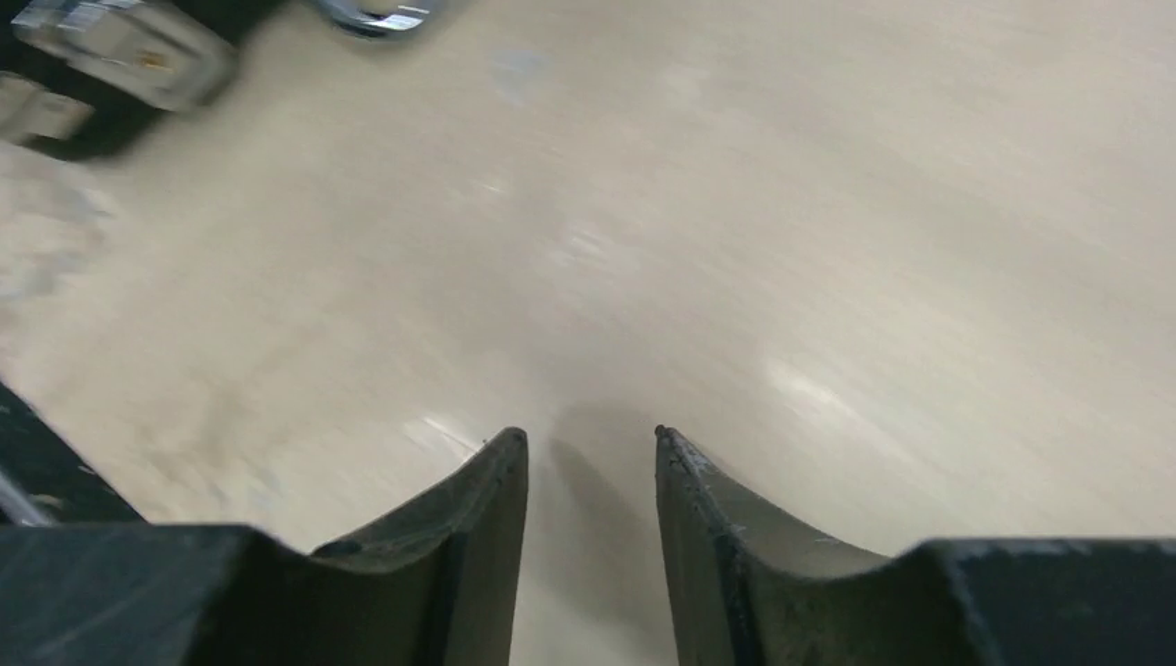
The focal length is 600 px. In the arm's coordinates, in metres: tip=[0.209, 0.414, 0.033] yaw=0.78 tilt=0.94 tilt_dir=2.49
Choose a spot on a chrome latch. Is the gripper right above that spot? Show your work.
Chrome latch: at (132, 42)
Going straight down, the gripper lands at: (602, 445)
Error right in the picture: about -0.113 m
Error up in the picture: about 0.102 m
Picture right, in the arm's axes = (cos(yaw), sin(yaw)) = (cos(0.78), sin(0.78)) = (0.711, 0.703)
Picture up, in the arm's axes = (-sin(yaw), cos(yaw)) = (-0.703, 0.711)
Move = error right * picture right + error up * picture up = -0.113 * (0.711, 0.703) + 0.102 * (-0.703, 0.711) = (-0.152, -0.007) m
Goal = tip + move = (0.209, 0.414) + (-0.152, -0.007) = (0.057, 0.407) m
Length of the move = sqrt((-0.152)^2 + (-0.007)^2) = 0.152 m
Lined up (within 0.02 m)? 0.152 >= 0.02, so no
